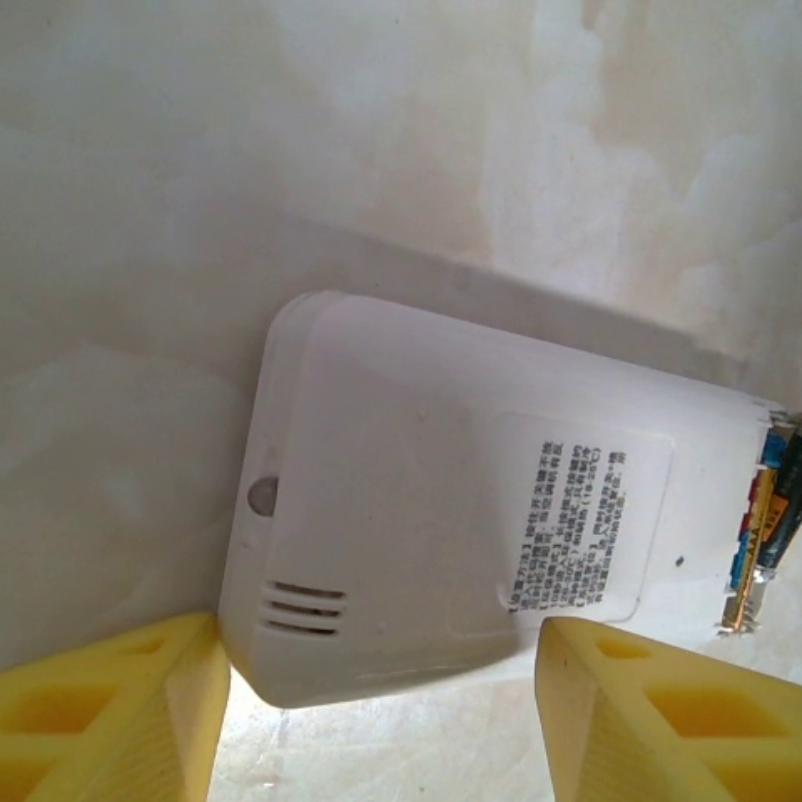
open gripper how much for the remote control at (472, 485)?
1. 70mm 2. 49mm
2
